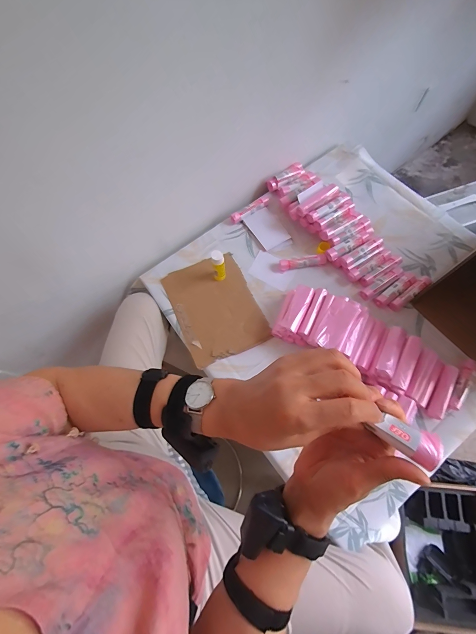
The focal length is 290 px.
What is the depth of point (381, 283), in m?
0.712
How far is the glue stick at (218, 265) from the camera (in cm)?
69.1
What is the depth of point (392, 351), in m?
0.612
